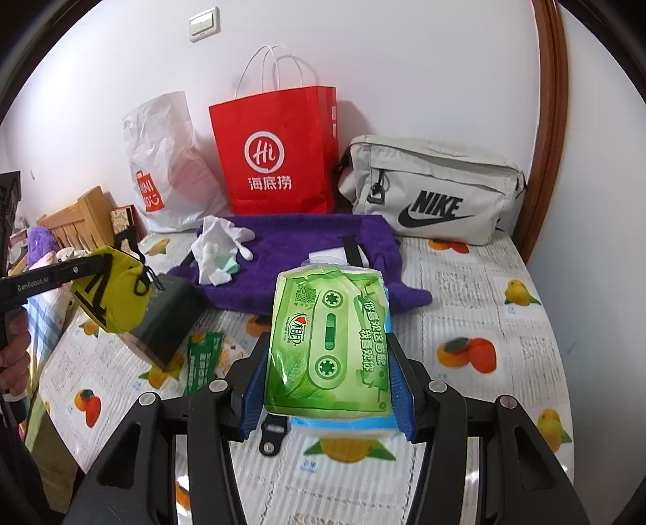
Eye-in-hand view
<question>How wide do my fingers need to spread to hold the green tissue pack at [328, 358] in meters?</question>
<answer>0.050</answer>
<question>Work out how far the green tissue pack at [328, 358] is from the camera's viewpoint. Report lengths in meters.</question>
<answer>0.097</answer>
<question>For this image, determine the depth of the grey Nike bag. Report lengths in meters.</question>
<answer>0.386</answer>
